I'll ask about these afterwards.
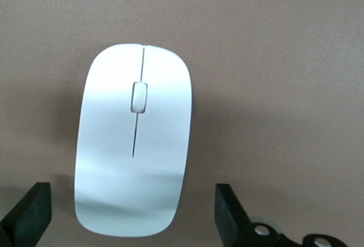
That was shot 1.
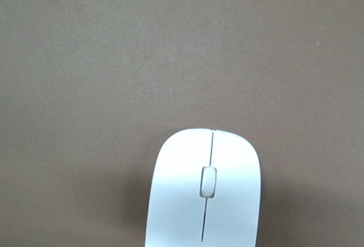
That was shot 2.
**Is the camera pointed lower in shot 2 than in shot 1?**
no

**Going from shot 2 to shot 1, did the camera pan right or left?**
right

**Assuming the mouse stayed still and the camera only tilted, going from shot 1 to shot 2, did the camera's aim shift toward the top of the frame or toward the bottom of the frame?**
toward the top of the frame

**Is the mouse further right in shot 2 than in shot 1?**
yes

